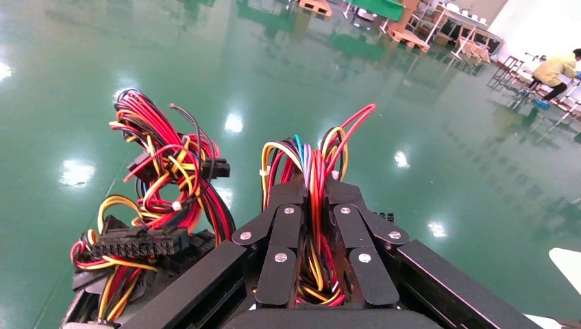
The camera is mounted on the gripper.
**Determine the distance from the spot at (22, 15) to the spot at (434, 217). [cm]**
Around 321.1 centimeters, point to point.

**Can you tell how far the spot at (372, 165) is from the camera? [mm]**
2172 millimeters from the camera.

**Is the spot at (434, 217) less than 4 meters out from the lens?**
Yes

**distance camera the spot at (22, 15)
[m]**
Somewhere near 2.132 meters.

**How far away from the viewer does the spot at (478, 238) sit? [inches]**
The spot at (478, 238) sits about 76.5 inches away.

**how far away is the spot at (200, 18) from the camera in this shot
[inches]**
It's about 122.1 inches away.

